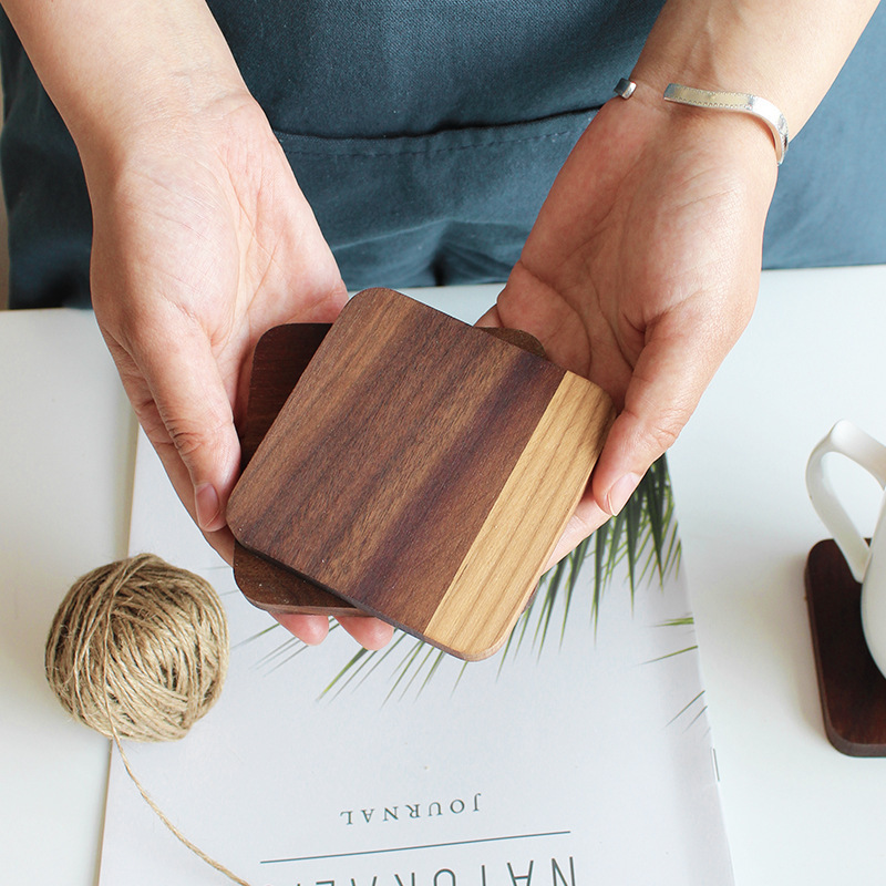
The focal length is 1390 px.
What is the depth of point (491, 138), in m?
0.534
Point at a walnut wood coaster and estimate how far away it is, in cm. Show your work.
Pixel: (421, 472)
Opposite edges: (228, 512), (607, 429)
Apparent size = sqrt((607 - 228)**2 + (512 - 429)**2) = 388 px
Physical size ~ 12.2 cm
Depth = focal length * physical size / apparent size = 1390 * 12.2 / 388 = 43.7 cm
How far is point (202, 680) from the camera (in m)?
0.470
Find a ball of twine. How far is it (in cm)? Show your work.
Pixel: (138, 649)
Opposite edges: (92, 727), (185, 572)
Apparent size = sqrt((185 - 92)**2 + (727 - 572)**2) = 181 px
Physical size ~ 6.0 cm
Depth = focal length * physical size / apparent size = 1390 * 6.0 / 181 = 46.1 cm
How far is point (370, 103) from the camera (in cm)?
51.4
